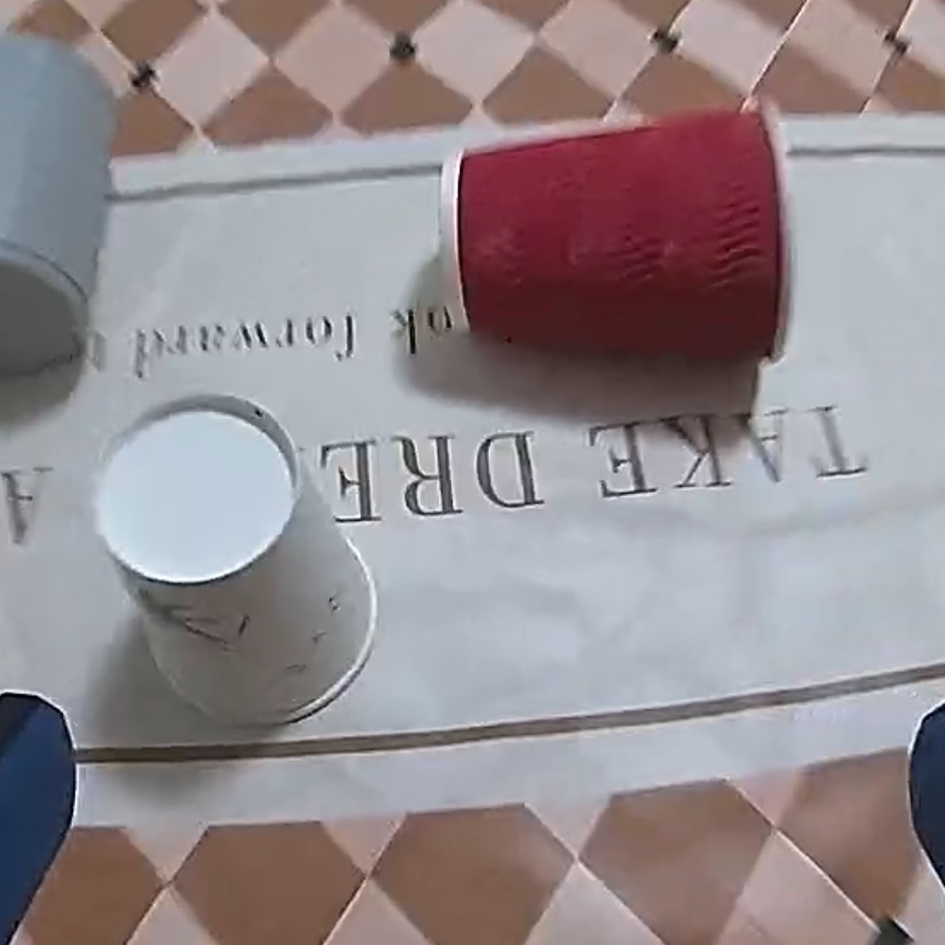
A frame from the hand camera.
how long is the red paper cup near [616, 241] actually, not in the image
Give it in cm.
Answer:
~10.4 cm
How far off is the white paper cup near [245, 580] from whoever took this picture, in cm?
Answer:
~24.2 cm
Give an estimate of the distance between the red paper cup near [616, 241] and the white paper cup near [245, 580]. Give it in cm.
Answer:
~15.4 cm
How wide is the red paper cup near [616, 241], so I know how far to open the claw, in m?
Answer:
~0.073 m
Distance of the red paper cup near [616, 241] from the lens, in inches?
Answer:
~12.6 in
